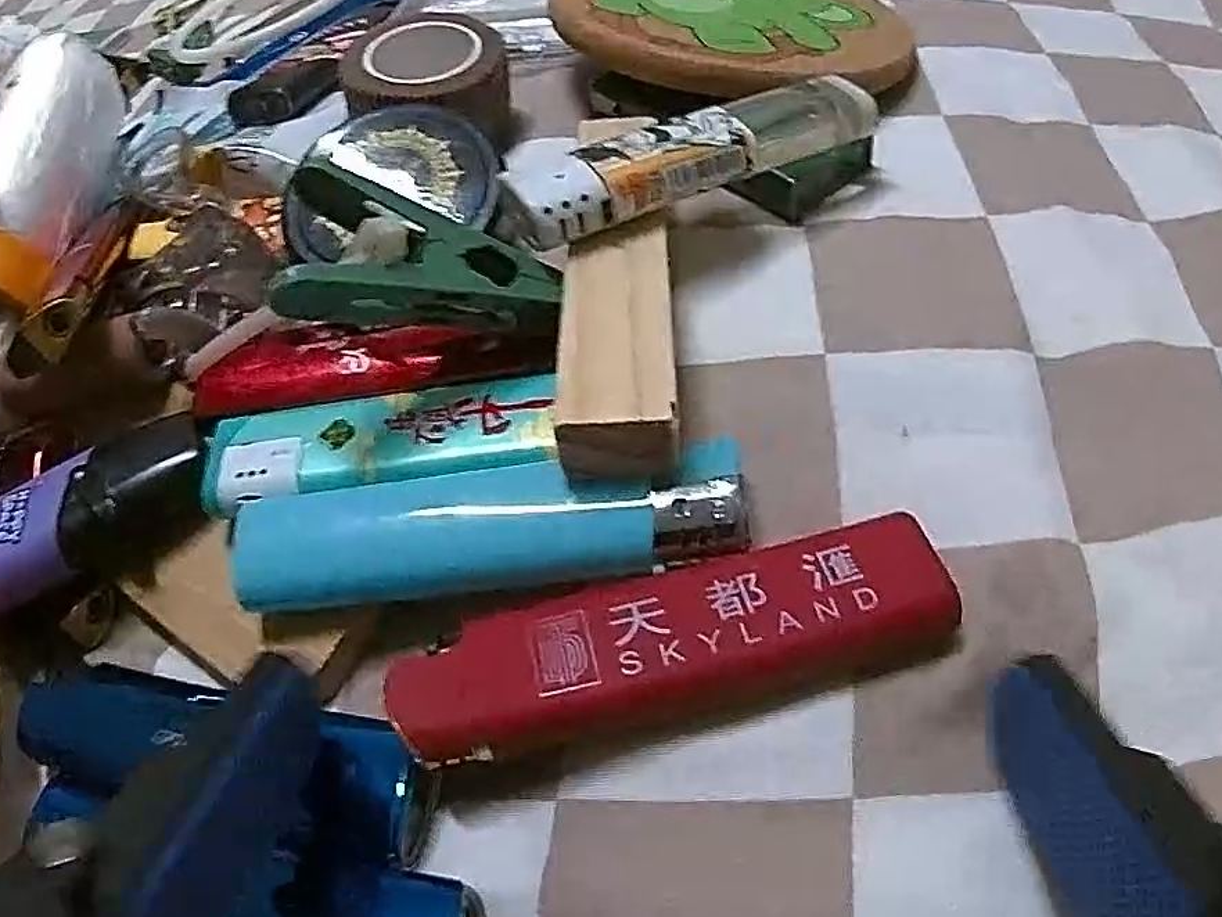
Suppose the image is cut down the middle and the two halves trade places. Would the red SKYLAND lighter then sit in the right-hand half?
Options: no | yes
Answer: no
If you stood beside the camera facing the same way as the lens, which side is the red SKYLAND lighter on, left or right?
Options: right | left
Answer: right
